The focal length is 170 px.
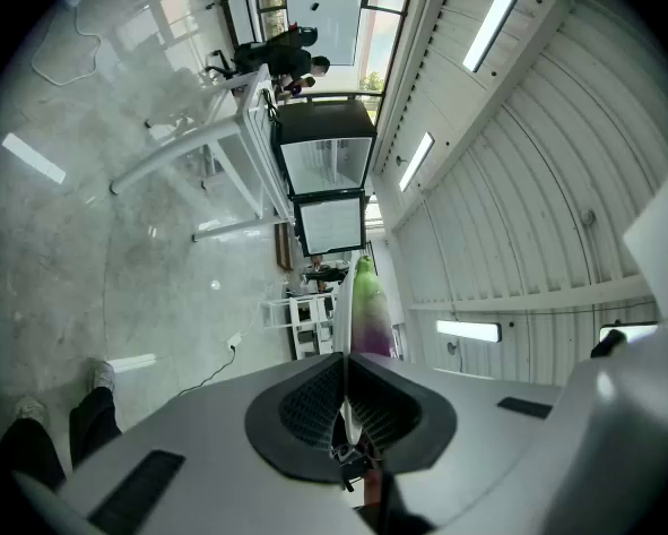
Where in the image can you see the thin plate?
(343, 303)

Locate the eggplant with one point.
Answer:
(369, 311)

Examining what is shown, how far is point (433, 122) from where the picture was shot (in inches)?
78.88

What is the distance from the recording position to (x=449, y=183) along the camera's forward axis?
6.940ft

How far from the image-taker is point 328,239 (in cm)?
120.2

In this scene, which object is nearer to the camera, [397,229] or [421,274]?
[421,274]

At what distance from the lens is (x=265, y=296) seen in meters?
2.455

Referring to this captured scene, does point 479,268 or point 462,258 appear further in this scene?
point 462,258

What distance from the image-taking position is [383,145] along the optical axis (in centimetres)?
364.1

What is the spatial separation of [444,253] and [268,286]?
2965 mm

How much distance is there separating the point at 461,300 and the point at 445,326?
1.625 ft

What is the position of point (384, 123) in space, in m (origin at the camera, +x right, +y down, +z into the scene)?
(1.110, -3.248, 3.093)

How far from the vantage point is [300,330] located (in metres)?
3.193

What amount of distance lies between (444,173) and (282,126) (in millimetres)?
2525

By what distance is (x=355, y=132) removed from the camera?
65.2cm

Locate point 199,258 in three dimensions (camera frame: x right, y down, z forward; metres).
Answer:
(-1.037, -0.071, 1.137)

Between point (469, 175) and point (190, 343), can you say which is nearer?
point (190, 343)

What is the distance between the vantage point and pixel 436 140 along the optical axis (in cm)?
208.9

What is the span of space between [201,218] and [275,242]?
7.291ft
